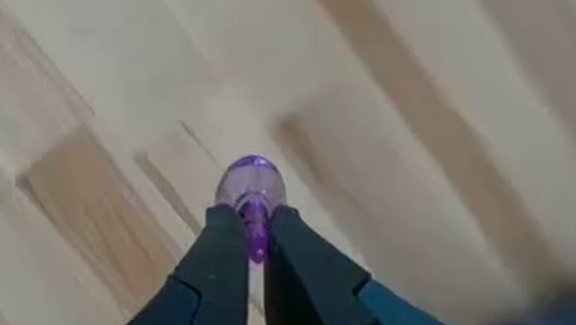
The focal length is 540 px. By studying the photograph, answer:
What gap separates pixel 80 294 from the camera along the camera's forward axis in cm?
21.6

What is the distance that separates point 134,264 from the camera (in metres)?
0.214

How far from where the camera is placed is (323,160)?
0.209 metres

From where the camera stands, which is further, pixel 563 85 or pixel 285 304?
pixel 563 85

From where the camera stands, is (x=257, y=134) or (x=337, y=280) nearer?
(x=337, y=280)

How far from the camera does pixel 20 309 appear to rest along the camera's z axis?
8.48 inches

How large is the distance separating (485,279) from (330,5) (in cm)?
12.4

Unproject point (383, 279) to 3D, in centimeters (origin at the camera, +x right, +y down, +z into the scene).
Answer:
(3.7, 4.6, 22.5)

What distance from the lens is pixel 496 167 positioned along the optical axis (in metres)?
0.216

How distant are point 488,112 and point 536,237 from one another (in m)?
0.055

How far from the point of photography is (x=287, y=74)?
0.199m

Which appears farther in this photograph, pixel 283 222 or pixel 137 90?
pixel 137 90

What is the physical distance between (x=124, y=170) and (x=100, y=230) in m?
0.027

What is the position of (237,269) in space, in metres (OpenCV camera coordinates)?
(-0.008, 0.015, 0.078)

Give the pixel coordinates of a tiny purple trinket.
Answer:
[248, 189]

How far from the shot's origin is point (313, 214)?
21.5 centimetres

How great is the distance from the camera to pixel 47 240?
20.8 centimetres

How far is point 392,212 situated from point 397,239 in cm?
1.1
